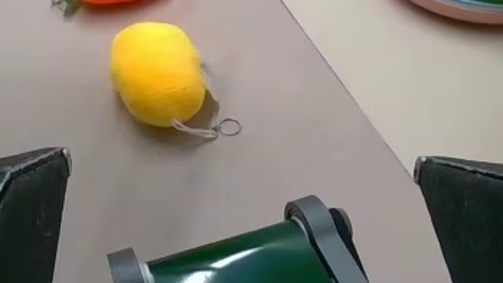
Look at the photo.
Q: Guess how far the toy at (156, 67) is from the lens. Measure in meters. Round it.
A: 0.40
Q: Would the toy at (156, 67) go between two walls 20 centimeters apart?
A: Yep.
